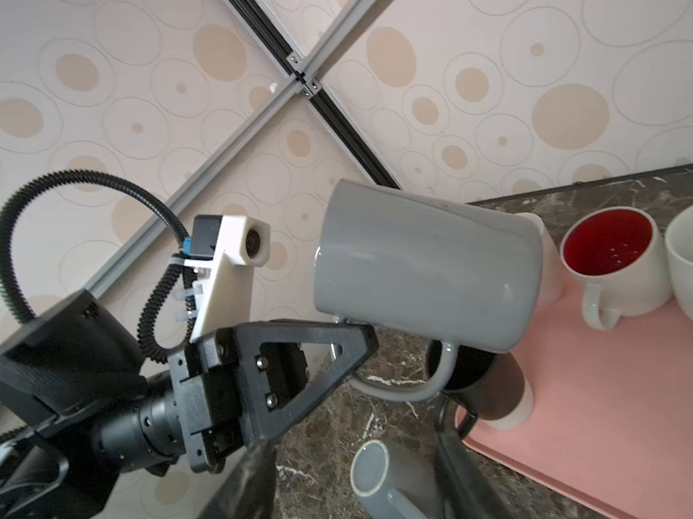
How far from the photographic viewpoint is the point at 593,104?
1.561ft

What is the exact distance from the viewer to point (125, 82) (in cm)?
61.0

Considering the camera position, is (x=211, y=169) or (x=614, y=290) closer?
(x=614, y=290)

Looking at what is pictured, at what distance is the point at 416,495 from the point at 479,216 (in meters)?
0.295

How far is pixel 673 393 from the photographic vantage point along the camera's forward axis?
0.293 meters

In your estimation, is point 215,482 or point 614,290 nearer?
point 614,290

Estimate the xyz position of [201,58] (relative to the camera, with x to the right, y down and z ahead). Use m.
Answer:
(-0.286, -0.373, 0.673)

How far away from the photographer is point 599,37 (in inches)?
16.41

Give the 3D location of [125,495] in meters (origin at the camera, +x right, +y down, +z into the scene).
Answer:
(-0.394, 0.395, 0.607)

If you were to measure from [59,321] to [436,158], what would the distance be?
2.270 ft

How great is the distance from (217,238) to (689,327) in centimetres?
43.2

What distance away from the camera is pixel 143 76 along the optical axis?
24.58 inches

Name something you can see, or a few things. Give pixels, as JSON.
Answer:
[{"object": "handle", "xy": [415, 391]}]

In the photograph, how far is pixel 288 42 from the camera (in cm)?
72.8

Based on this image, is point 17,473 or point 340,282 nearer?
point 340,282

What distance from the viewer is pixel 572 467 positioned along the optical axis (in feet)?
1.023

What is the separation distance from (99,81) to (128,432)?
612mm

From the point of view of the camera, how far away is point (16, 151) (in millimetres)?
539
